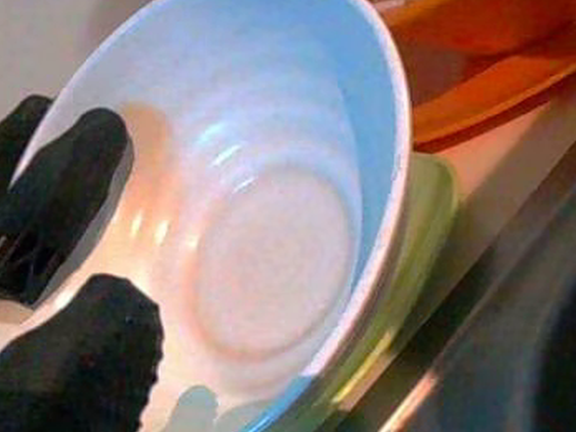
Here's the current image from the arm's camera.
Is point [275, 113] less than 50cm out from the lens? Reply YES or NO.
YES

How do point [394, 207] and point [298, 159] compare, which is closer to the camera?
point [394, 207]

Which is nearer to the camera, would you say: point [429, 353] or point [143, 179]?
point [429, 353]

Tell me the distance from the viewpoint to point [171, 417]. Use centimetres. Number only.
22.3

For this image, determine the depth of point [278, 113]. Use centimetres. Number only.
23.3

